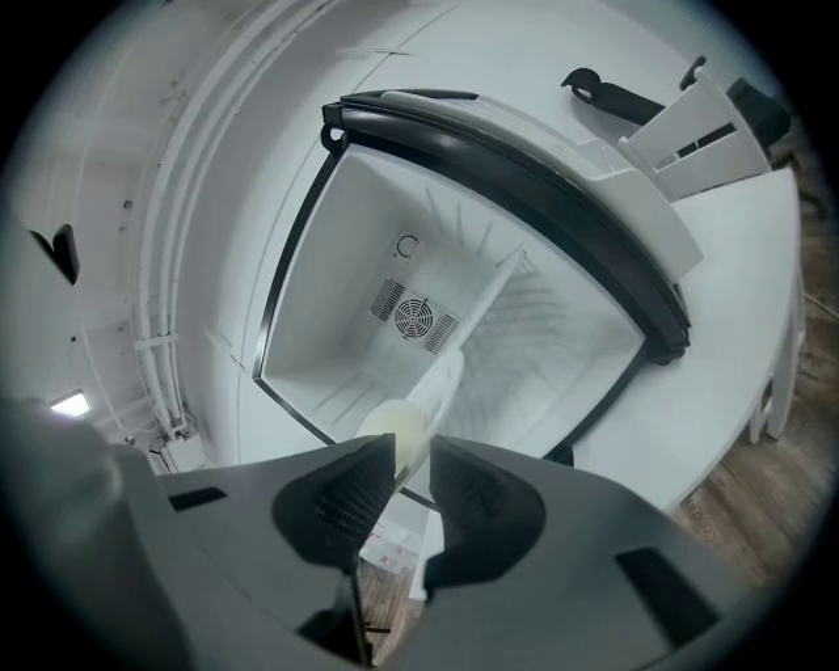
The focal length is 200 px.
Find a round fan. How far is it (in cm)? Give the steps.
Pixel: (412, 317)
Edges: (413, 299), (413, 337)
Apparent size = 337 - 299 = 38 px
Actual size ≈ 8.0 cm
Distance = focal length × actual size / apparent size = 200 × 8.0 / 38 = 42.1 cm
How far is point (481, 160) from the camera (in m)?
0.127
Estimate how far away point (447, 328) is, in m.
0.408
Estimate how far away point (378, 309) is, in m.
0.434
